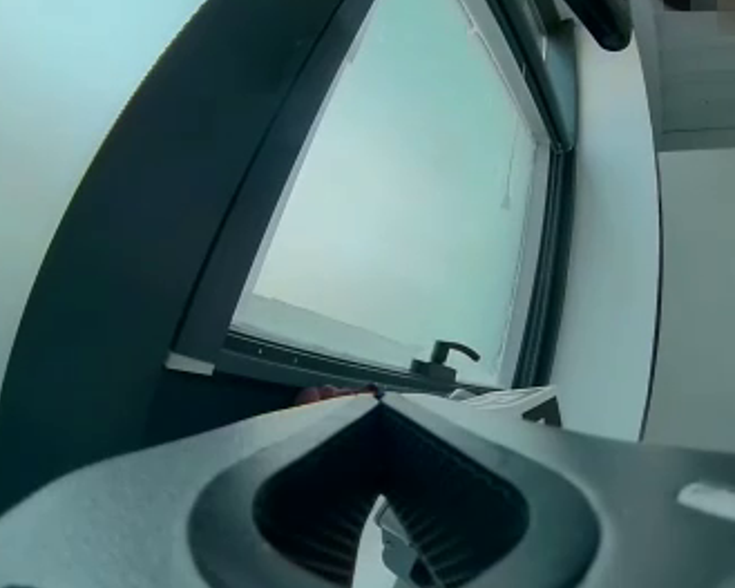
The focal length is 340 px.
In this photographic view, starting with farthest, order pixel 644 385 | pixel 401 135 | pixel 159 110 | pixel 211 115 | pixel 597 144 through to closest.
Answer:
pixel 597 144
pixel 644 385
pixel 401 135
pixel 211 115
pixel 159 110

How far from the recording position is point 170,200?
0.522 feet

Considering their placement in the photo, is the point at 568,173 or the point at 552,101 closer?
the point at 552,101

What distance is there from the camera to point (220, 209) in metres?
0.18

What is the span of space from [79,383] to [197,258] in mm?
90

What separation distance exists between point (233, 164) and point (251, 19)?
98mm

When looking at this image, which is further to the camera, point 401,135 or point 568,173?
point 568,173

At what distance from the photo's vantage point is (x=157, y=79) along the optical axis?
0.14 meters

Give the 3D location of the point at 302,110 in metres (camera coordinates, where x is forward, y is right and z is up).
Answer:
(0.238, -0.052, 0.143)

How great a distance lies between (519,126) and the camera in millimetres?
812

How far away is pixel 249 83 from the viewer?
17.5 centimetres

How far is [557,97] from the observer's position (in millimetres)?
740

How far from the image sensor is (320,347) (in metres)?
0.40

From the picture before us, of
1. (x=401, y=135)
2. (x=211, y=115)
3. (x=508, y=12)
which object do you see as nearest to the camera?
(x=211, y=115)

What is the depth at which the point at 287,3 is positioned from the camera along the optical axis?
0.583ft

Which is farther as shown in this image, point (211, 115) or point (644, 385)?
point (644, 385)

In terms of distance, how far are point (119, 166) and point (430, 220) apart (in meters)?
0.47

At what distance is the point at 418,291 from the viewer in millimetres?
538

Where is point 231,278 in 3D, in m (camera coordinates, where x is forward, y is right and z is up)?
(0.222, -0.093, 0.009)

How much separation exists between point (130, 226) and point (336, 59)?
223 mm

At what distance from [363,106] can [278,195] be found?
0.24 m

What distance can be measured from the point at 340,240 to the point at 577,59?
4.291 ft

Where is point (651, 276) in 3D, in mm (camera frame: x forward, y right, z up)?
(728, 730, 18)
